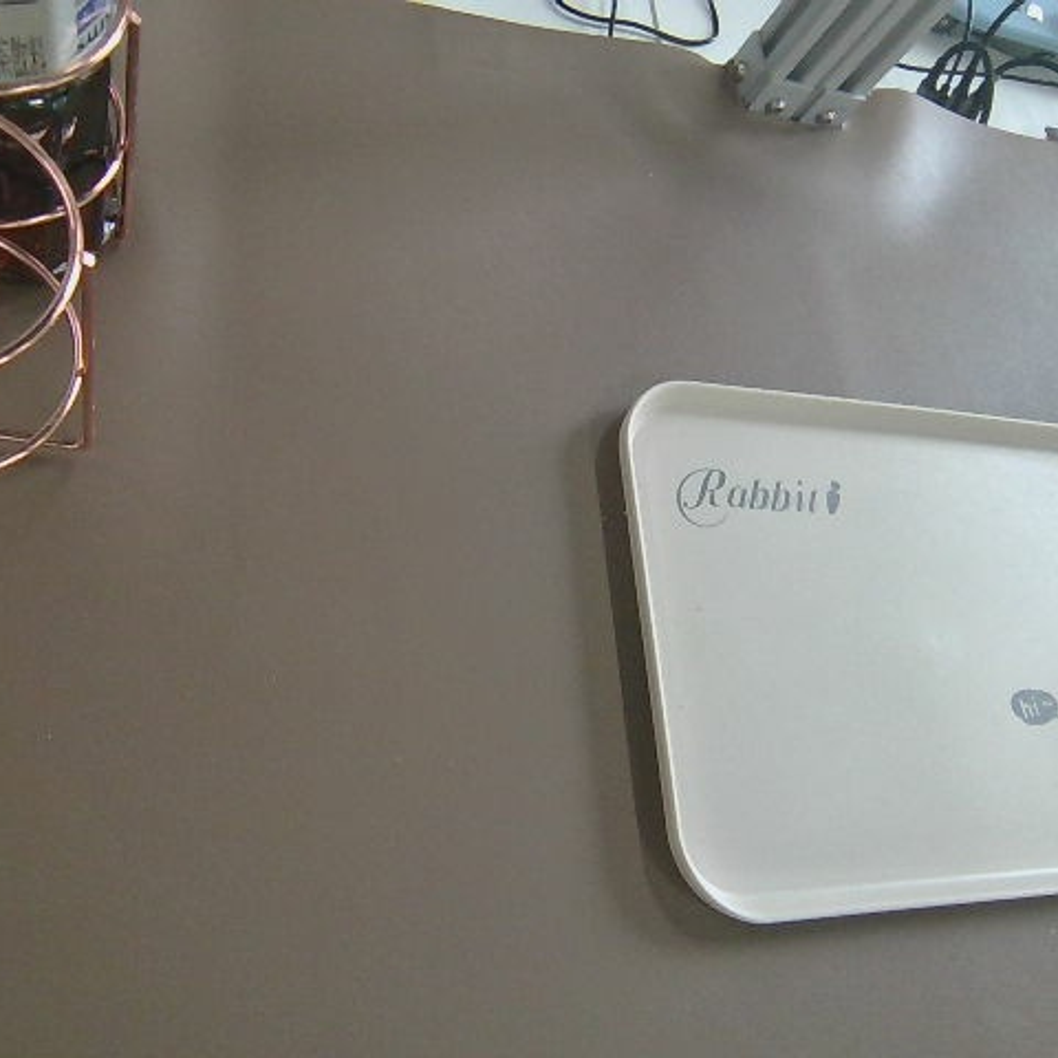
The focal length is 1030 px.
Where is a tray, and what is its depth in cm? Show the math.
Pixel: (854, 730)
Edge pixels: (886, 404), (886, 911)
Apparent size = 911 - 404 = 507 px
Physical size ~ 22.7 cm
Distance from the camera = focal length * physical size / apparent size = 1030 * 22.7 / 507 = 46.1 cm
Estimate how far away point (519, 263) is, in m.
0.450
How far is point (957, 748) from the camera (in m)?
0.440
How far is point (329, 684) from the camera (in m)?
0.359
